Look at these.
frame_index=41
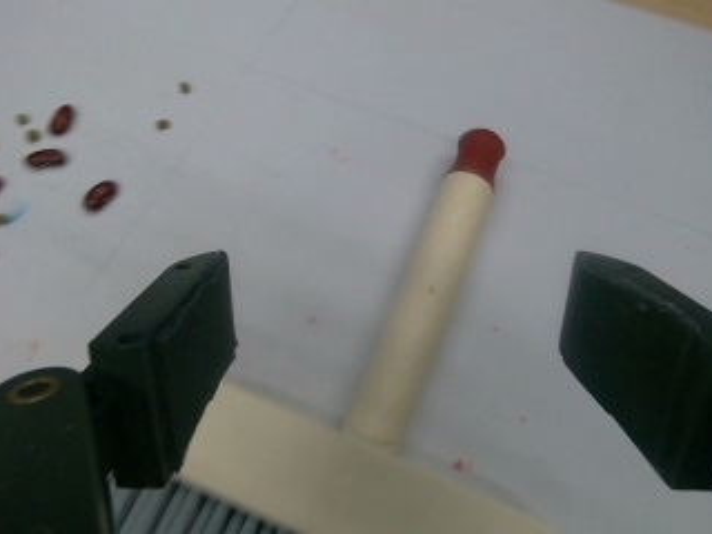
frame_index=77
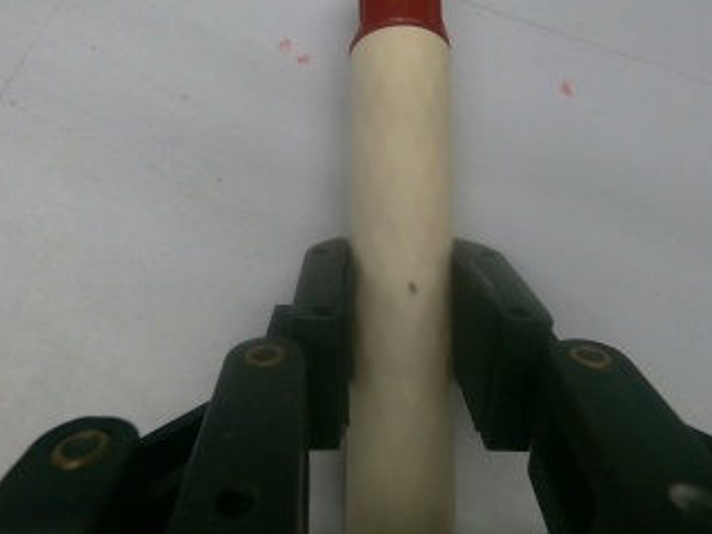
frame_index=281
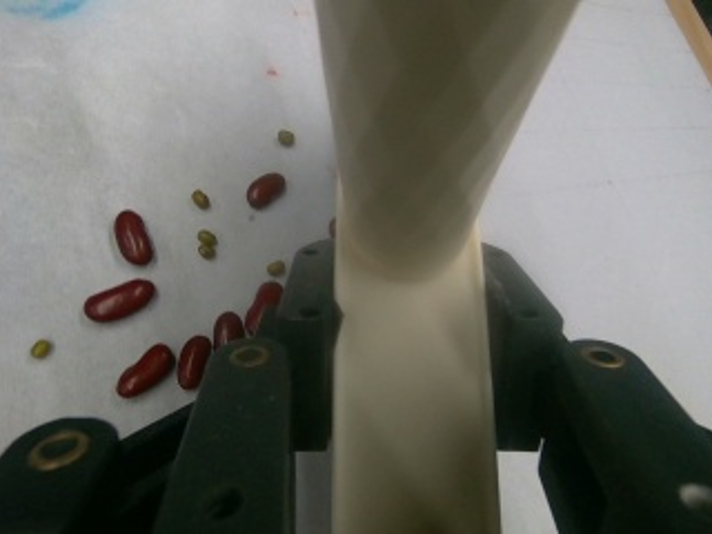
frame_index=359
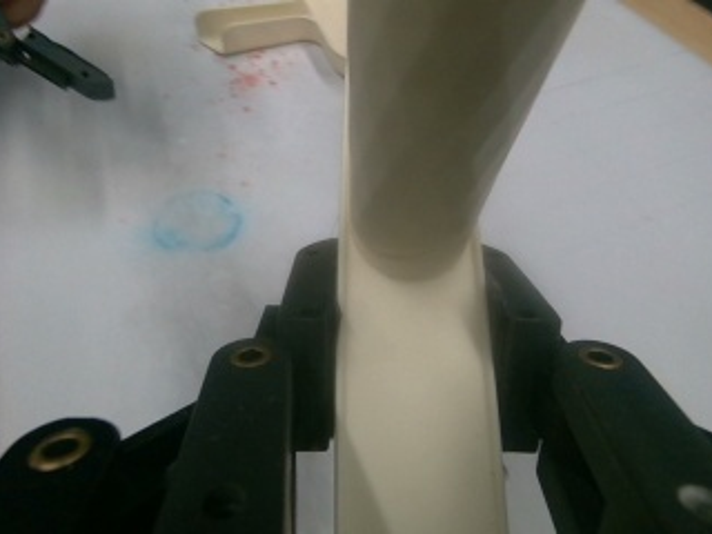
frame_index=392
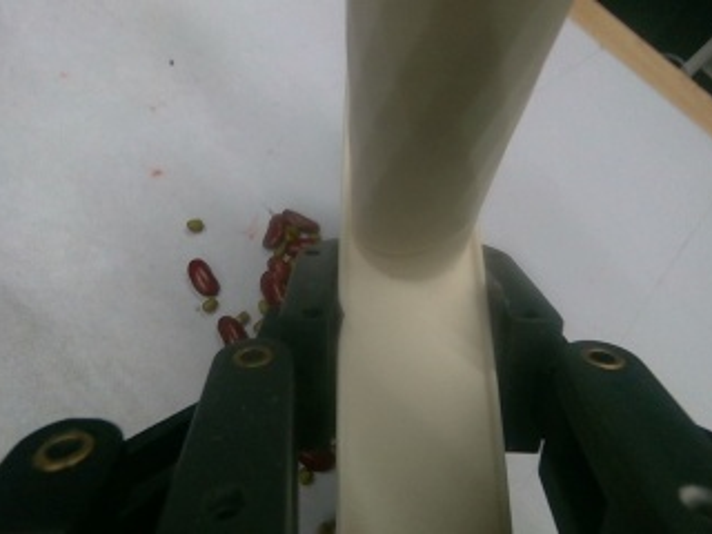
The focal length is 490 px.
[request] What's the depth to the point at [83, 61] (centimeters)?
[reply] 20.5
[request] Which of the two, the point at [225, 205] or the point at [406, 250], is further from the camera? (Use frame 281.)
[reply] point at [225, 205]
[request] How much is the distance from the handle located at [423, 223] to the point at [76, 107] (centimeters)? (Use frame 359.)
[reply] 32.4
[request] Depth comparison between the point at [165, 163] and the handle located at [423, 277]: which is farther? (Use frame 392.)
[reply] point at [165, 163]
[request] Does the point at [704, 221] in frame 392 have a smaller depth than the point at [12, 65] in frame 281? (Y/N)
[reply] N
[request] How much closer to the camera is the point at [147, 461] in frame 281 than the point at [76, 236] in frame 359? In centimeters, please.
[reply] 19.6
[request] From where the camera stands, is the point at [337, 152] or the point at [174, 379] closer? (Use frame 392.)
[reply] point at [174, 379]
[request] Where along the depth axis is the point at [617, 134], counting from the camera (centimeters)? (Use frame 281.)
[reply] 25.5
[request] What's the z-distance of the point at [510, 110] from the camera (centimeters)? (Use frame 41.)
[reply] 24.9
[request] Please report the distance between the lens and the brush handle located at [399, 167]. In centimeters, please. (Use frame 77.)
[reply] 8.9
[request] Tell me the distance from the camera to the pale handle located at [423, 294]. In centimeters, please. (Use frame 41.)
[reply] 18.7
